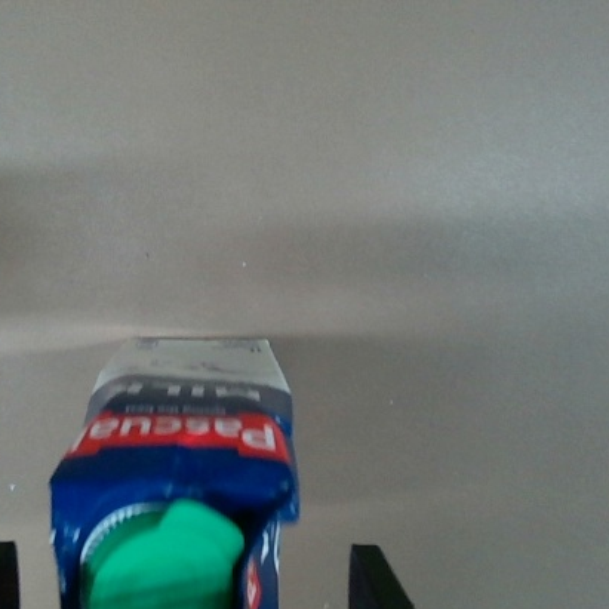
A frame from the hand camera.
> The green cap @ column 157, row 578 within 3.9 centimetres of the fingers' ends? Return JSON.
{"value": false}
